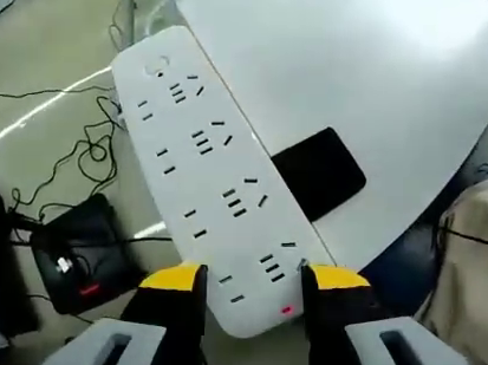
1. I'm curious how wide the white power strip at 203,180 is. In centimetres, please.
7
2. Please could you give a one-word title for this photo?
Electrical
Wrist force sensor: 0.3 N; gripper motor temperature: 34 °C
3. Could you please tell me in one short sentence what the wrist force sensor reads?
The wrist force sensor reads 0.3 N.
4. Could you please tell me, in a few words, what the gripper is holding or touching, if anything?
A white power strip
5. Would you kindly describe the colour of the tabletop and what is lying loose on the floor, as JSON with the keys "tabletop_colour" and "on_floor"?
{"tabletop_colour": "white", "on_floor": "black cables"}
